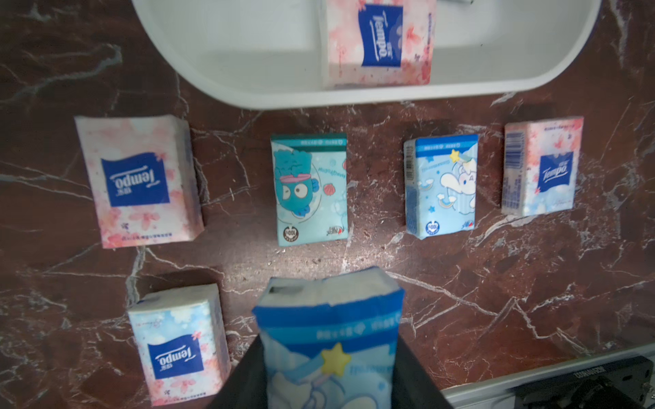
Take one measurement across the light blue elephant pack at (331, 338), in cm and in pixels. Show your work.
True size ≈ 4.3 cm
Edges: (261, 338), (397, 338)
Size in pixels = 397 - 261 = 136 px
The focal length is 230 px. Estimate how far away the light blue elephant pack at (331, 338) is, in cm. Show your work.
Depth = focal length · true size / size in pixels = 230 · 4.3 / 136 = 7.3 cm
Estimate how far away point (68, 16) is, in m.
0.142
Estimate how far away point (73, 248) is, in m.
0.165
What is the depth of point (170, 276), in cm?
18.0
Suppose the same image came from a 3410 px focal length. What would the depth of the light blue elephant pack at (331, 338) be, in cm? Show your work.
Depth = focal length · true size / size in pixels = 3410 · 4.3 / 136 = 107.8 cm
